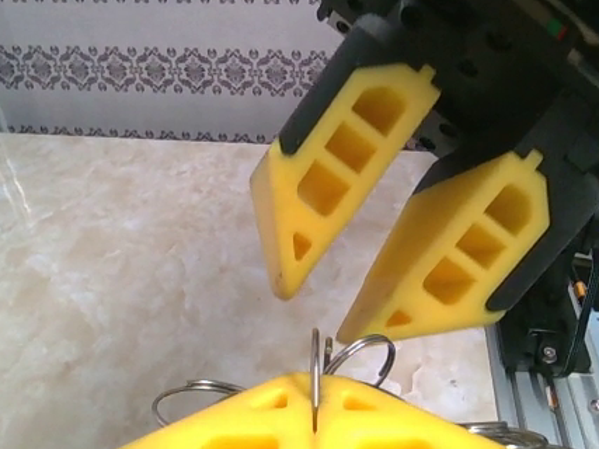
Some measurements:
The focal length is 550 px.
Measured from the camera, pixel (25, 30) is 788 mm away.
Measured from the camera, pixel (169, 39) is 764 mm away.
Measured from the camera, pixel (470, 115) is 164 mm away.
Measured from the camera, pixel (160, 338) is 502 mm away.
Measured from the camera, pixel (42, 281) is 568 mm away.
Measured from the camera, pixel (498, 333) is 483 mm away.
